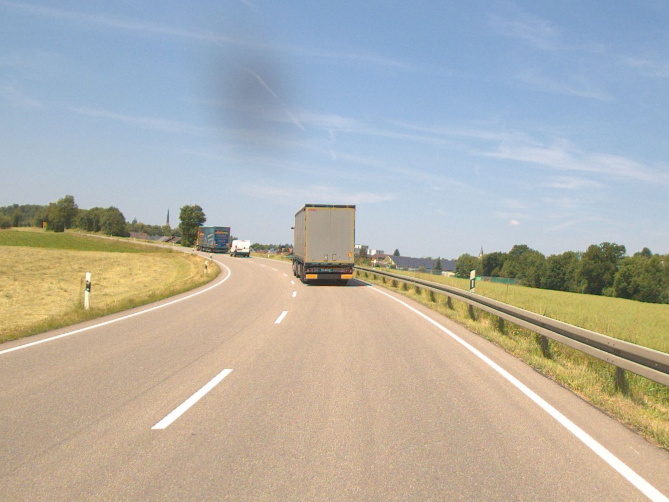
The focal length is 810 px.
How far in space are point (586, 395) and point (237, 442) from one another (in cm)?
448

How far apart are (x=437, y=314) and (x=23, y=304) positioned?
20.9 meters

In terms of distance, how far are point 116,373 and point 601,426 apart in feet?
21.1

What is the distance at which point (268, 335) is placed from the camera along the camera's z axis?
16.2m

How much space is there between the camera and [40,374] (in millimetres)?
10871

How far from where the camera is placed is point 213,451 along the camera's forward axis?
6507mm

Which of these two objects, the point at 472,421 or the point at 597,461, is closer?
the point at 597,461

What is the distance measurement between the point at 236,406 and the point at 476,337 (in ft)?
27.5

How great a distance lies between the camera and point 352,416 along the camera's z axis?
793 cm

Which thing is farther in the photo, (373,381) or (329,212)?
(329,212)

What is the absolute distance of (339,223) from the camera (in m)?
40.4

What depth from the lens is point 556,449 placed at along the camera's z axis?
6.47 meters

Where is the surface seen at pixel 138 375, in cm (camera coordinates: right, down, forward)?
(-255, 155, 1076)

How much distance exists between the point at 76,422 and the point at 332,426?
2.42m

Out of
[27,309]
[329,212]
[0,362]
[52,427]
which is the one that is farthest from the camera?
[329,212]

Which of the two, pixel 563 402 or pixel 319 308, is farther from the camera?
pixel 319 308

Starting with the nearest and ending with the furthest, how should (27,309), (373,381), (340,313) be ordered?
(373,381) → (340,313) → (27,309)

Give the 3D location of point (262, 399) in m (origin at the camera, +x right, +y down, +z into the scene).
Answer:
(-0.78, 1.55, 8.85)

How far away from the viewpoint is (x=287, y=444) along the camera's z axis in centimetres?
673

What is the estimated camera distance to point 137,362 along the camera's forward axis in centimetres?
1202

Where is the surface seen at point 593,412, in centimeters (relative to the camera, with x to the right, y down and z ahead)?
(261, 156, 793)

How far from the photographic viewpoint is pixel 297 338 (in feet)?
51.5

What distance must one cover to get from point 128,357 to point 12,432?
565cm
